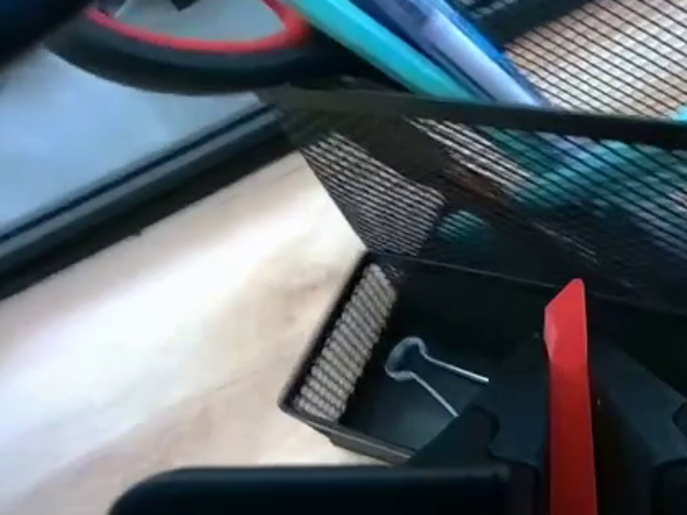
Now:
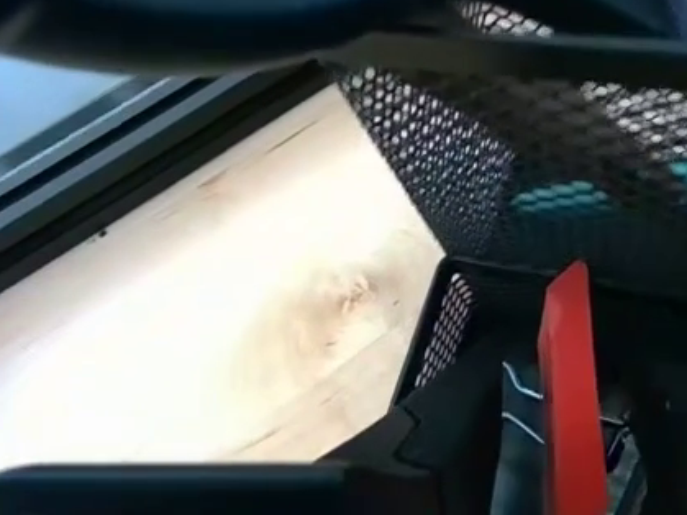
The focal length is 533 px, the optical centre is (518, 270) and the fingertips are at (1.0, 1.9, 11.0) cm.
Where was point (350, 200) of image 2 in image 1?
[321, 219]
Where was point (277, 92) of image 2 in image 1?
[276, 142]
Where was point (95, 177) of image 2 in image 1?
[135, 194]
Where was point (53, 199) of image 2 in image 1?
[102, 207]
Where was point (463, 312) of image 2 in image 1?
[378, 292]
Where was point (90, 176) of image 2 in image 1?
[131, 193]
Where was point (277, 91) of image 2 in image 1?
[276, 141]
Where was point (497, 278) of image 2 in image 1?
[402, 266]
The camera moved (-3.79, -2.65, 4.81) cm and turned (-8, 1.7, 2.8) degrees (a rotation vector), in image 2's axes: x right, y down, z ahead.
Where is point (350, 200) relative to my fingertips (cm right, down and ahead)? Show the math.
Same point in image 1: (321, 219)
Lens distortion: small
With the camera's turn undone = (321, 219) rotated by (8, -1.7, -2.8) degrees = (294, 152)
Parallax in x = 294 - 350 = -56 px
Pixels from centre = 294 - 518 = -224 px
Depth = (focal length * move right - pixels from centre * move ahead) / parallax = (533 * (-3.79) - (-224) * 4.81) / (-56) = (-2020.07 - (-1077.44)) / (-56) = -942.63 / (-56) = 16.8 cm
Right of the camera = (x - centre x) * depth / focal length = (350 - 518) * 16.8 / 533 = -5.3 cm
Down from the camera = (y - centre y) * depth / focal length = (200 - 270) * 16.8 / 533 = -2.2 cm
From the fingertips = (right, down, depth) - fingertips = (-5.3, -2.2, 16.8) - (1.0, 1.9, 11.0) = (-6.3, -4.1, 5.8) cm
Is that point where the fingertips would close? no
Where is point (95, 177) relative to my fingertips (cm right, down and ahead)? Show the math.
Same point in image 1: (135, 194)
Lens distortion: small
With the camera's turn undone = (135, 194) rotated by (8, -1.7, -2.8) degrees = (94, 134)
Parallax in y = 134 - 177 = -43 px
Pixels from centre = 134 - 270 = -136 px
Depth = (focal length * move down - pixels from centre * move ahead) / parallax = (533 * (-2.65) - (-136) * 4.81) / (-43) = (-1412.45 - (-654.16)) / (-43) = -758.29 / (-43) = 17.6 cm
Right of the camera ~ -14.2 cm
Down from the camera ~ -3.1 cm
From the fingertips = (right, down, depth) - fingertips = (-14.2, -3.1, 17.6) - (1.0, 1.9, 11.0) = (-15.2, -5.0, 6.6) cm
Is that point where the fingertips would close? no
